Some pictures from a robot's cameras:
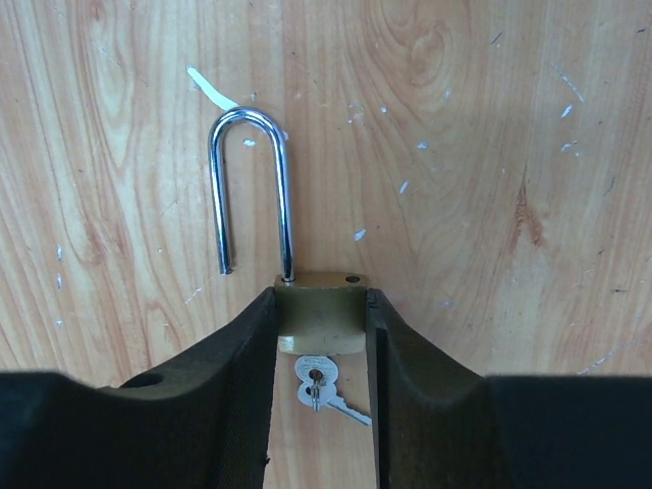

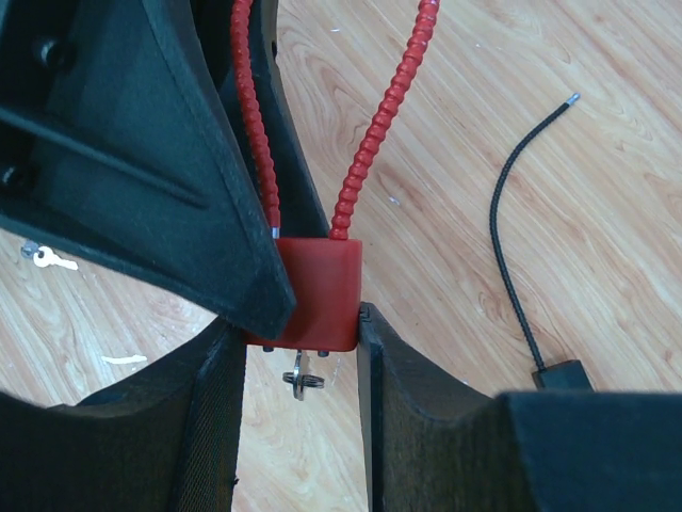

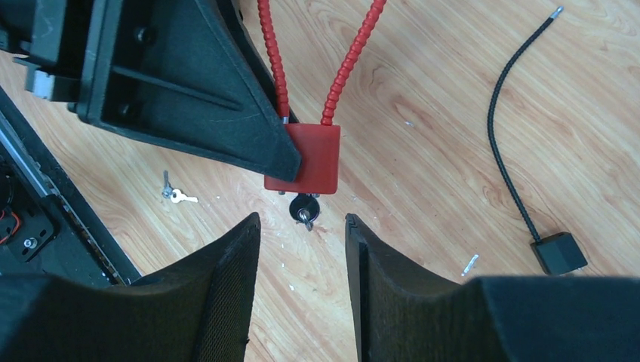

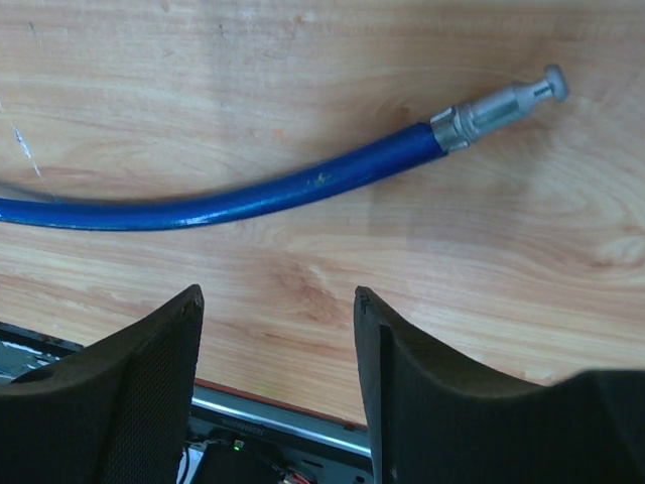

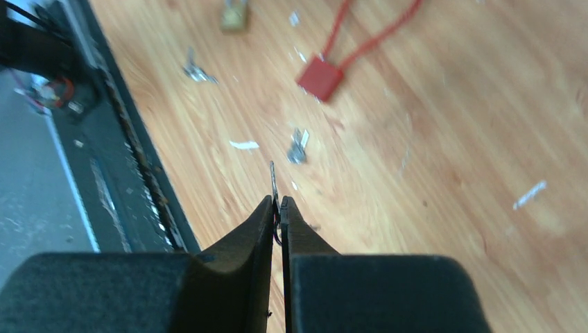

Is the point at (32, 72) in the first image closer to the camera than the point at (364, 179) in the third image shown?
Yes.
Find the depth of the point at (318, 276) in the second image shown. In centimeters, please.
12.3
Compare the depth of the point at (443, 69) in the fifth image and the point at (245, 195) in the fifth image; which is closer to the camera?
point at (443, 69) in the fifth image
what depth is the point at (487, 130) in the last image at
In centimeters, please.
22.9
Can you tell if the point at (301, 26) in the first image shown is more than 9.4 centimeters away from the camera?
Yes.
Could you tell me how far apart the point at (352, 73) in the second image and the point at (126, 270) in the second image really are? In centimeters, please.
33.5
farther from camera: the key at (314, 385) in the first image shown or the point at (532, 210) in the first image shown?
key at (314, 385) in the first image shown
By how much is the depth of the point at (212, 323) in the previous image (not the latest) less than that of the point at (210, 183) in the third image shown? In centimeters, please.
14.2
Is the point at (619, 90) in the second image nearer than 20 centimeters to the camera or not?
No.
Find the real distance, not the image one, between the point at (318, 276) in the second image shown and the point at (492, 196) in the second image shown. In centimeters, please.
28.7
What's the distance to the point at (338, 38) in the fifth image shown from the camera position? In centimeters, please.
27.9
